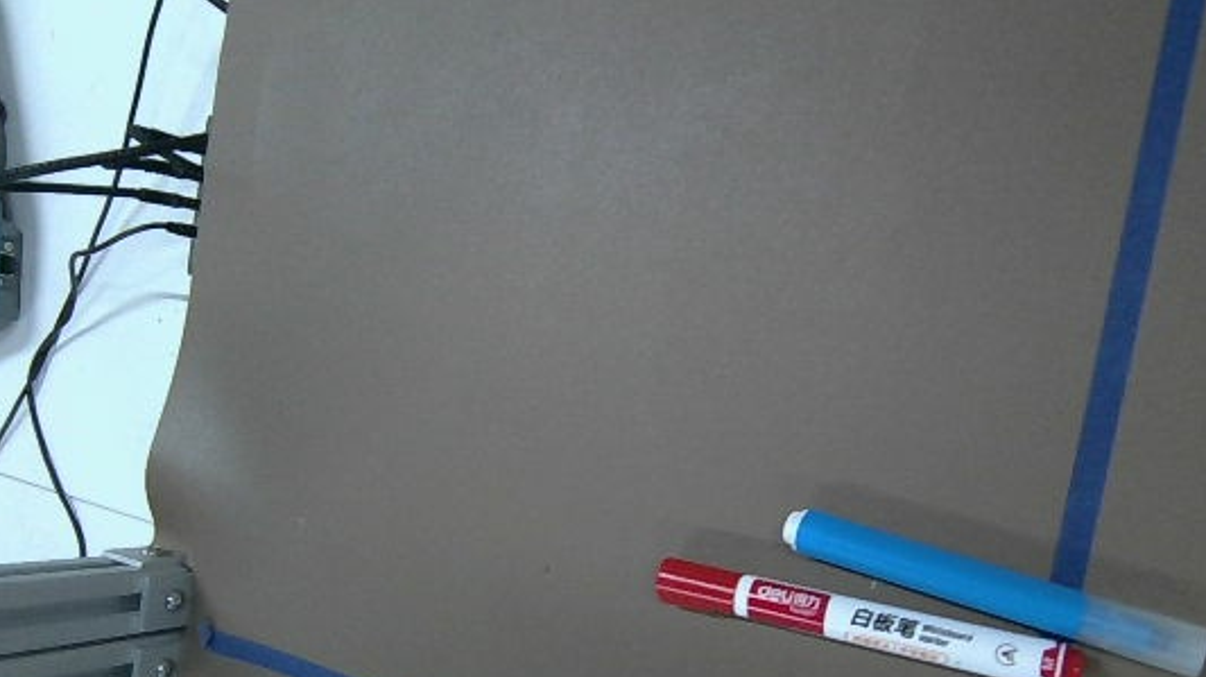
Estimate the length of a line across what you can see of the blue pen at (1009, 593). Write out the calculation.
Actual size ≈ 13.3 cm
Edges: (785, 522), (1204, 655)
Size in the image = sqrt((1204 - 785)^2 + (655 - 522)^2) = 440 px
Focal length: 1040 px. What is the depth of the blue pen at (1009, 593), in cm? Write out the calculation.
Distance = focal length * actual size / size in the image = 1040 * 13.3 / 440 = 31.4 cm
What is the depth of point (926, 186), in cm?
34.8
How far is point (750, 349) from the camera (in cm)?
37.5
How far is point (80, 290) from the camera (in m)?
0.670
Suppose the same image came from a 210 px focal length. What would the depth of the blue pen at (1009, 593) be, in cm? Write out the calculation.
Distance = focal length * actual size / size in the image = 210 * 13.3 / 440 = 6.3 cm
